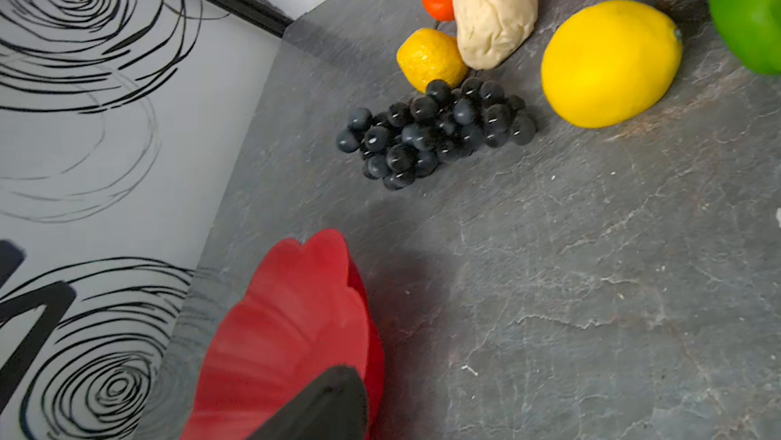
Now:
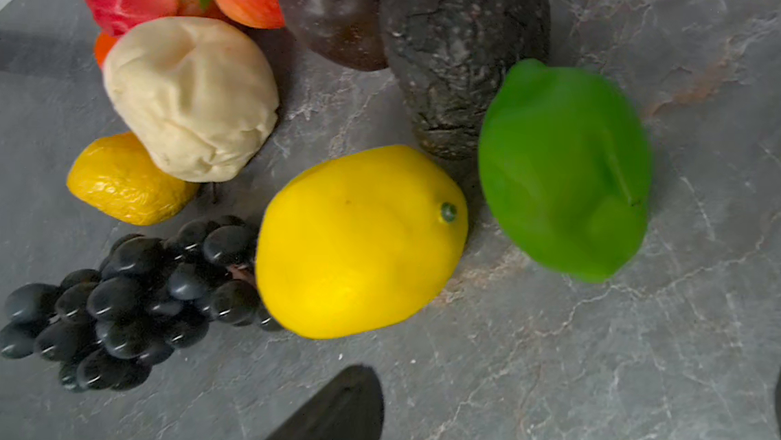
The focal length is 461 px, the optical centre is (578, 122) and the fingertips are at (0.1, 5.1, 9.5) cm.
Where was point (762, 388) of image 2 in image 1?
out of view
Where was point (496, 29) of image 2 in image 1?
out of view
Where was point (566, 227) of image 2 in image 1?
[771, 13]
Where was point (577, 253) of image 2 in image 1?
[777, 29]
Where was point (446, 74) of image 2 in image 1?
out of view
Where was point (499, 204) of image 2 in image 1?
[725, 5]
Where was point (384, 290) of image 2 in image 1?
[632, 69]
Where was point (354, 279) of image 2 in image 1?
[616, 58]
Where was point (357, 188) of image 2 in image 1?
[624, 7]
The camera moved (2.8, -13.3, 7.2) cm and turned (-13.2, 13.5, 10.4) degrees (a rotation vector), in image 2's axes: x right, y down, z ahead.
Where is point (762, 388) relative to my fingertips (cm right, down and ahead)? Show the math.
Match in image 1: out of view, so can't triangulate
Estimated depth ≈ 14.3 cm
Right of the camera ≈ 5.7 cm
Down from the camera ≈ 7.7 cm
Offset = (right, down, depth) − fingertips = (5.7, 7.7, 14.3) − (0.1, 5.1, 9.5) = (5.6, 2.6, 4.8) cm
Is that point where the fingertips would close? no
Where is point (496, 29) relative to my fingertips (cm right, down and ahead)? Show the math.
Match in image 1: out of view, so can't triangulate
Estimated depth ≈ 14.3 cm
Right of the camera ≈ -2.5 cm
Down from the camera ≈ -2.7 cm
Offset = (right, down, depth) − fingertips = (-2.5, -2.7, 14.3) − (0.1, 5.1, 9.5) = (-2.6, -7.8, 4.8) cm
Is that point where the fingertips would close? no
